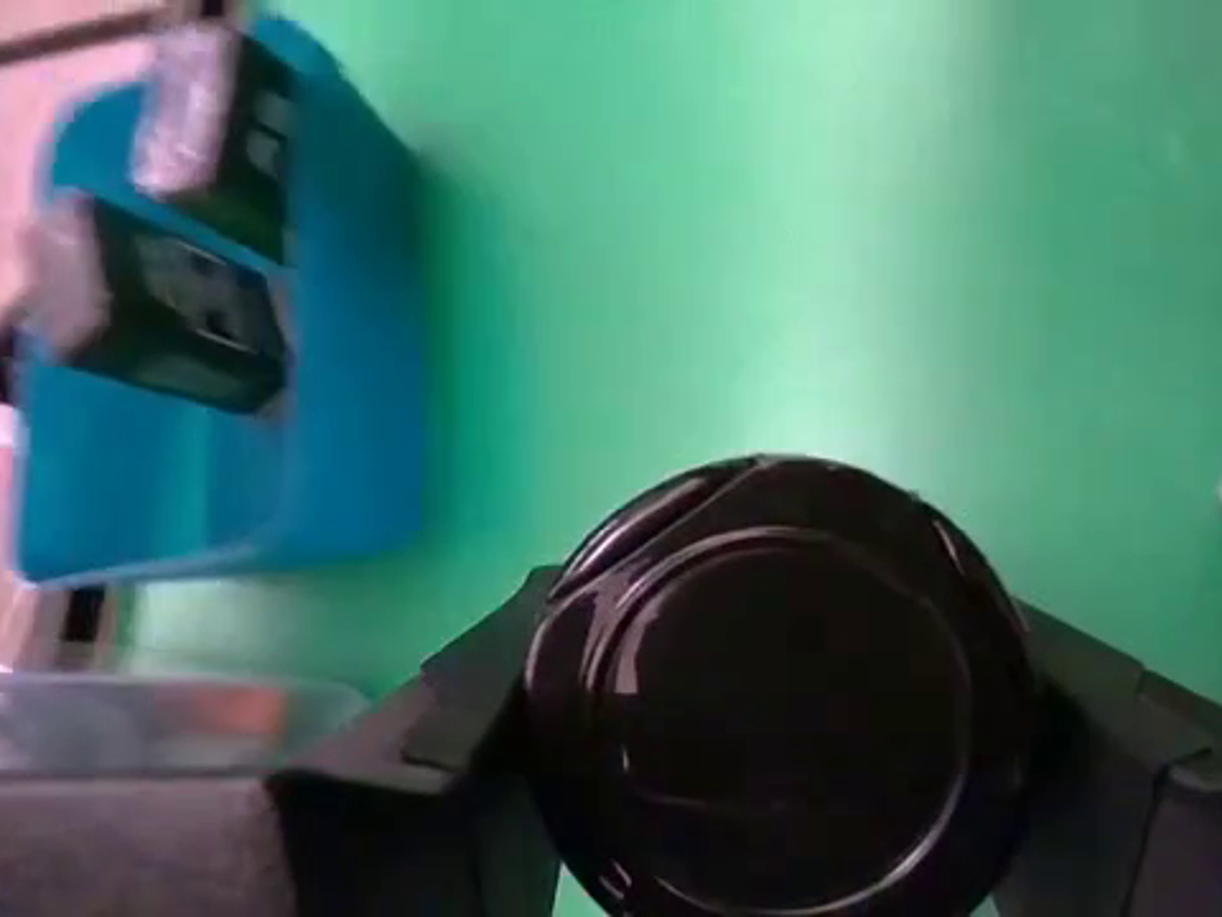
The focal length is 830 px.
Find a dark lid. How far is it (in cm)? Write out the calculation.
Pixel: (780, 676)
Endpoints: (528, 687), (1032, 683)
Apparent span = sqrt((1032 - 528)^2 + (687 - 683)^2) = 504 px
Real span: about 4.3 cm
Depth = focal length * real span / apparent span = 830 * 4.3 / 504 = 7.1 cm
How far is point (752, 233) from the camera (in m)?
0.277
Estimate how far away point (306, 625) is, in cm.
31.5
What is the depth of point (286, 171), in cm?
27.4
